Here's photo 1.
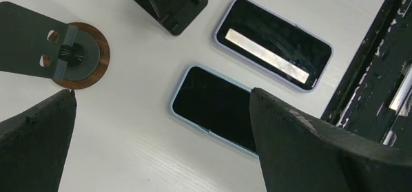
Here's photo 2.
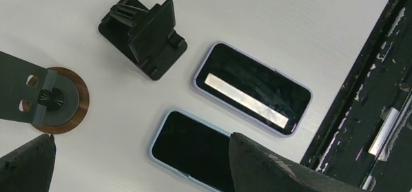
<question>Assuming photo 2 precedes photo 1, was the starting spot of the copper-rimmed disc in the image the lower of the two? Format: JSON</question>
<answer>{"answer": "yes"}</answer>
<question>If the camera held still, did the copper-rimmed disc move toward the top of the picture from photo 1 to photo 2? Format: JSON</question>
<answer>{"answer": "no"}</answer>
